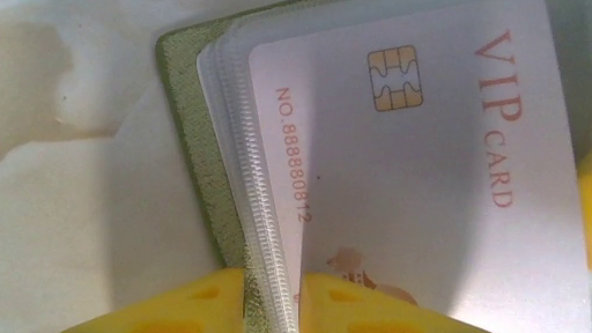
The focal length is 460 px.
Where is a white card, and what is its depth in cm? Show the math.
Position in the image: (416, 134)
Opposite edges: (283, 245), (577, 192)
Size in pixels = sqrt((577 - 283)^2 + (245 - 192)^2) = 299 px
True size ≈ 5.7 cm
Depth = focal length * true size / size in pixels = 460 * 5.7 / 299 = 8.8 cm
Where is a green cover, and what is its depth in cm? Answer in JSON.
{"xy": [178, 47], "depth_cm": 9.7}
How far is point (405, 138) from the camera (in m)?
0.086
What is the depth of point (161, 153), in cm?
9.5
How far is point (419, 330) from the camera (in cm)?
6.9
